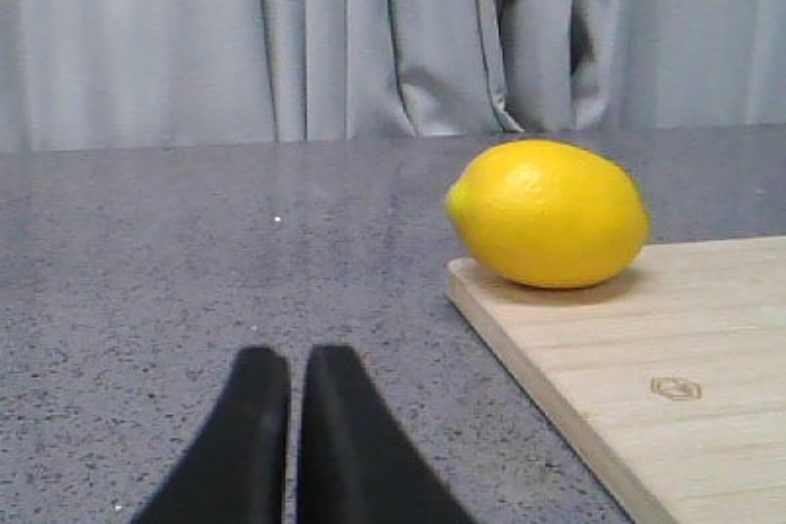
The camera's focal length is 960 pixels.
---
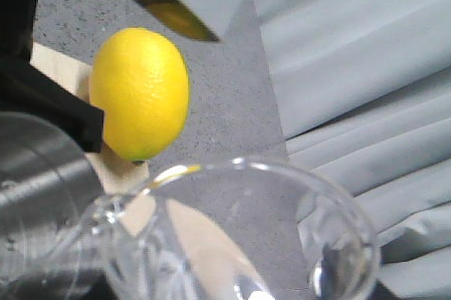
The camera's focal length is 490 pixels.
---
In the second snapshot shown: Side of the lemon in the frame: left.
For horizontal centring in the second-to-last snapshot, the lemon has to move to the left.
